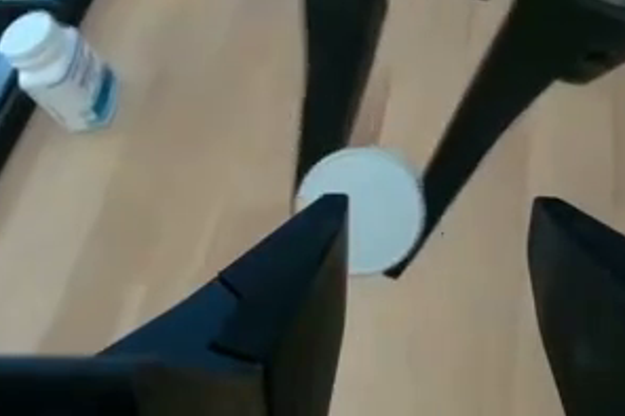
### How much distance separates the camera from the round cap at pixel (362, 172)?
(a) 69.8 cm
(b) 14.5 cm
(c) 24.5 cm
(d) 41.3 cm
b

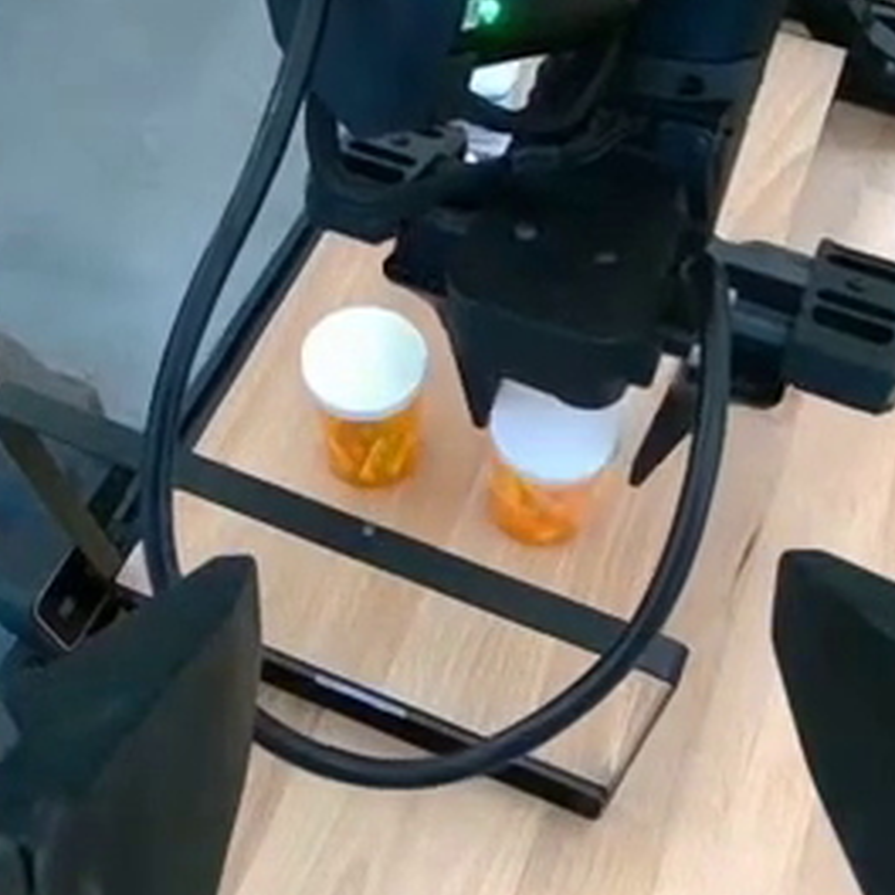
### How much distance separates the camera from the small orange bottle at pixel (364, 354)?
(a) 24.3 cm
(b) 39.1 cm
b

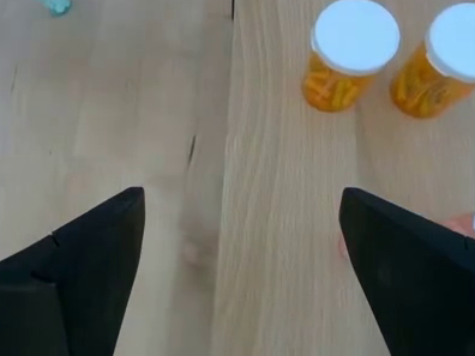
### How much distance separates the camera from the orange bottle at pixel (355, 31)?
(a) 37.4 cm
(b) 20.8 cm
b

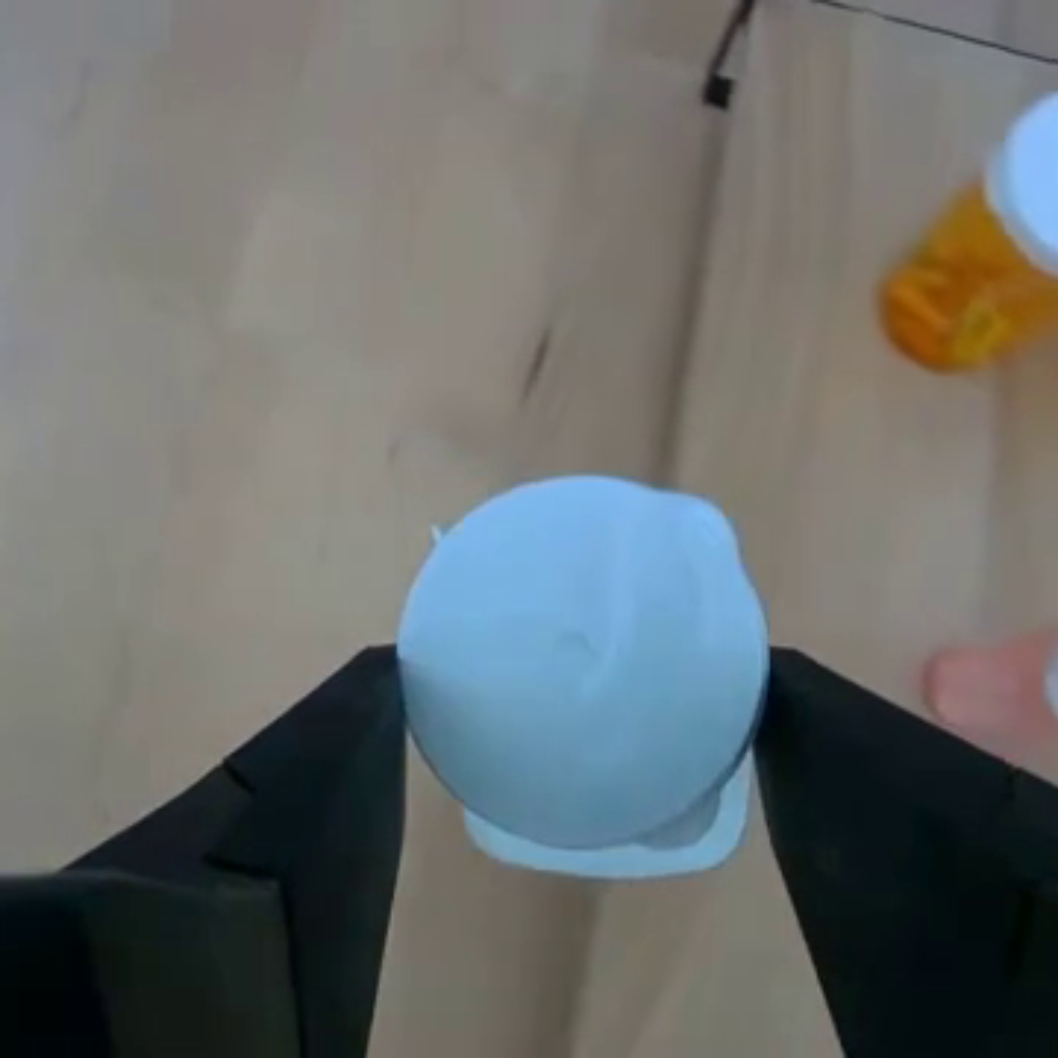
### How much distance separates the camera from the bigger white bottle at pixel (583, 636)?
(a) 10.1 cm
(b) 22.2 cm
a

